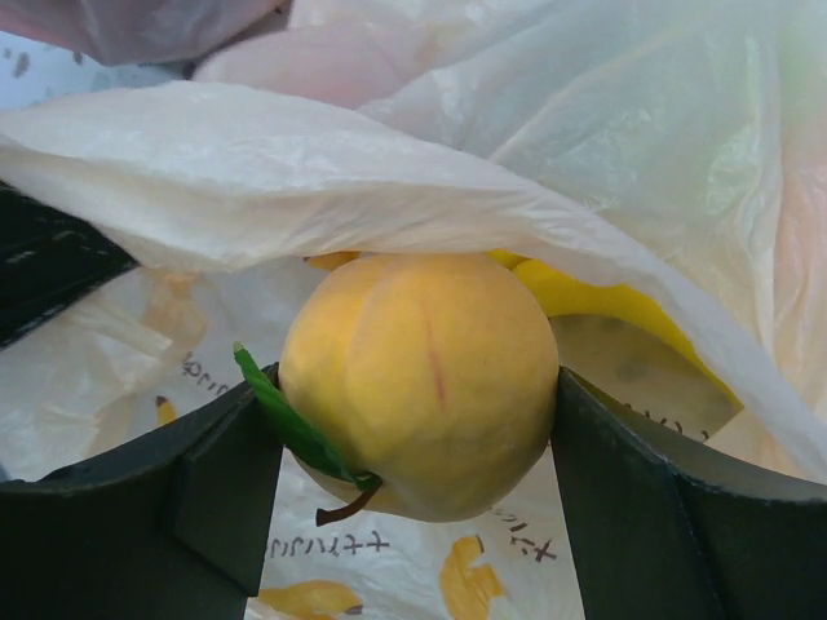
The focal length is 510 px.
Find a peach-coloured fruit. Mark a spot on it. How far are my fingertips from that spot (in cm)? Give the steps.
Where the fingertips would meet: pixel (419, 379), depth ≈ 14.9 cm
Peach-coloured fruit: pixel (414, 362), depth ≈ 11.0 cm
Ahead = object depth - fingertip depth = 11.0 - 14.9 = -3.9 cm
Right of the fingertips ≈ -0.1 cm
Down from the fingertips ≈ -0.8 cm
Distance = √(ahead² + right² + down²) = √((-3.9)² + (-0.1)² + (-0.8)²) = 4.0 cm
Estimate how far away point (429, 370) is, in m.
0.109
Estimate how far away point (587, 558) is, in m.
0.111
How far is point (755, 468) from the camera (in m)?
0.075
